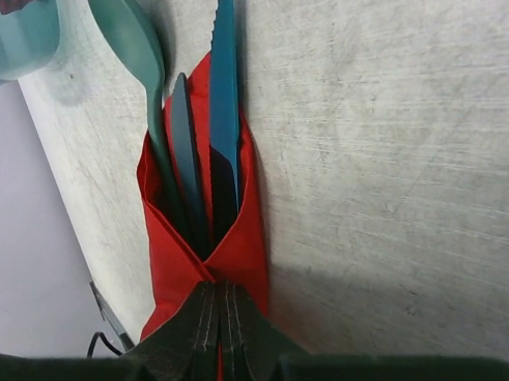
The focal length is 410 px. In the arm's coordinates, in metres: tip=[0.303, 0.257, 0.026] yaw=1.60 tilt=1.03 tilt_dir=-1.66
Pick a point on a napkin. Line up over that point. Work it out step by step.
Napkin: pixel (238, 260)
Spot straight below the gripper: (256, 264)
Offset right in the picture: about 0.003 m
Offset up in the picture: about 0.012 m
Picture right, in the arm's axes = (cos(yaw), sin(yaw)) = (cos(1.60), sin(1.60)) = (-0.029, 1.000)
Picture up, in the arm's axes = (-sin(yaw), cos(yaw)) = (-1.000, -0.029)
Move = offset right * picture right + offset up * picture up = 0.003 * (-0.029, 1.000) + 0.012 * (-1.000, -0.029) = (-0.012, 0.003) m
Goal = tip + move = (0.303, 0.257) + (-0.012, 0.003) = (0.291, 0.260) m
Length of the move = sqrt((-0.012)^2 + 0.003^2) = 0.012 m
Lined up already (within 0.02 m)? 0.012 < 0.02, so yes
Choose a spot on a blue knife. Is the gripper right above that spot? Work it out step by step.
Blue knife: pixel (184, 136)
Spot straight below the gripper: (256, 264)
Offset right in the picture: about -0.044 m
Offset up in the picture: about 0.035 m
Picture right, in the arm's axes = (cos(yaw), sin(yaw)) = (cos(1.60), sin(1.60)) = (-0.029, 1.000)
Picture up, in the arm's axes = (-sin(yaw), cos(yaw)) = (-1.000, -0.029)
Move = offset right * picture right + offset up * picture up = -0.044 * (-0.029, 1.000) + 0.035 * (-1.000, -0.029) = (-0.034, -0.045) m
Goal = tip + move = (0.303, 0.257) + (-0.034, -0.045) = (0.269, 0.212) m
Length of the move = sqrt((-0.034)^2 + (-0.045)^2) = 0.056 m
Lined up (within 0.02 m)? 0.056 >= 0.02, so no
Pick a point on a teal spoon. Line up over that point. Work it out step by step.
Teal spoon: pixel (125, 26)
Spot straight below the gripper: (256, 264)
Offset right in the picture: about -0.075 m
Offset up in the picture: about 0.067 m
Picture right, in the arm's axes = (cos(yaw), sin(yaw)) = (cos(1.60), sin(1.60)) = (-0.029, 1.000)
Picture up, in the arm's axes = (-sin(yaw), cos(yaw)) = (-1.000, -0.029)
Move = offset right * picture right + offset up * picture up = -0.075 * (-0.029, 1.000) + 0.067 * (-1.000, -0.029) = (-0.065, -0.077) m
Goal = tip + move = (0.303, 0.257) + (-0.065, -0.077) = (0.238, 0.180) m
Length of the move = sqrt((-0.065)^2 + (-0.077)^2) = 0.101 m
Lined up already (within 0.02 m)? 0.101 >= 0.02, so no
